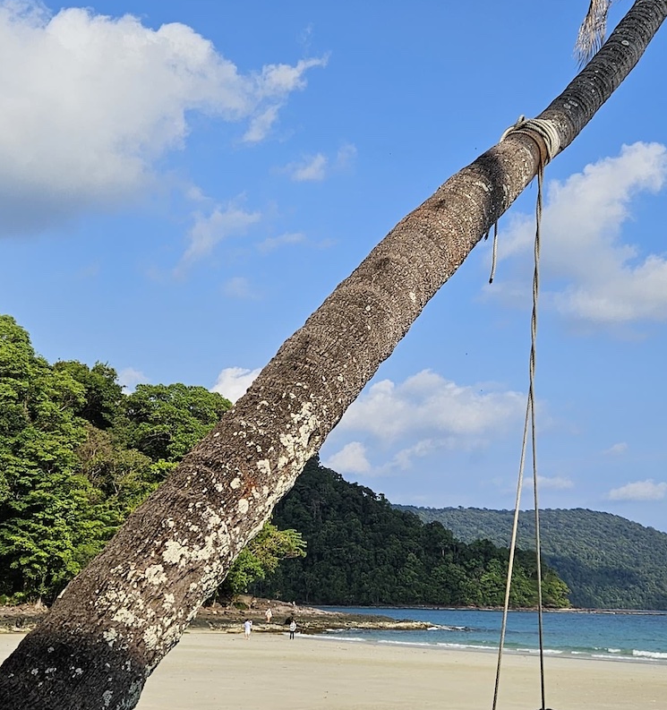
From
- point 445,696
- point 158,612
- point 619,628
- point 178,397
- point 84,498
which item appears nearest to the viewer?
point 158,612

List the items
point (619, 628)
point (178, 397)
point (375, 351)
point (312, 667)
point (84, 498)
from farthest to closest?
point (619, 628) → point (178, 397) → point (84, 498) → point (312, 667) → point (375, 351)

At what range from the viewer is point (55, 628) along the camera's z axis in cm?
215

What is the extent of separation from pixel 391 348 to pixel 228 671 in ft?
67.4

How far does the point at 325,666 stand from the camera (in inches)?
994

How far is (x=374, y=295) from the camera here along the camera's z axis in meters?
2.97

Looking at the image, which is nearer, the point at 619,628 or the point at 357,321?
the point at 357,321

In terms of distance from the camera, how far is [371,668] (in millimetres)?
25592

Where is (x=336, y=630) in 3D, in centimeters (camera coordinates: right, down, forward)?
(19, 1363, 5240)

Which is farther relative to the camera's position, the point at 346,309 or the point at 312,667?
the point at 312,667

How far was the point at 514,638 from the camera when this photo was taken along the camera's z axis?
5233cm

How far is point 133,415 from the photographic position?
4993 centimetres

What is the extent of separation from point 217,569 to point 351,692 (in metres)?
17.5

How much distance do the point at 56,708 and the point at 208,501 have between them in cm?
53

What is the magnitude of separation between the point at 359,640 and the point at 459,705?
24.8m

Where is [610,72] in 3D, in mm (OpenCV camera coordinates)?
(1353, -1382, 4876)

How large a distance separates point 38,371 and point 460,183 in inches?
1661

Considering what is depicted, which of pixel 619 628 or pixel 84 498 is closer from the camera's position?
pixel 84 498

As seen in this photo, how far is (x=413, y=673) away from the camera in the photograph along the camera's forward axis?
24244 millimetres

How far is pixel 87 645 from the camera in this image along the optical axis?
213cm

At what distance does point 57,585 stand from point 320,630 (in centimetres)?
1403

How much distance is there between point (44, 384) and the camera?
140 ft

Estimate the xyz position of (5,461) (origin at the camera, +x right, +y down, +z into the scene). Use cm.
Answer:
(-1219, 390, 3934)
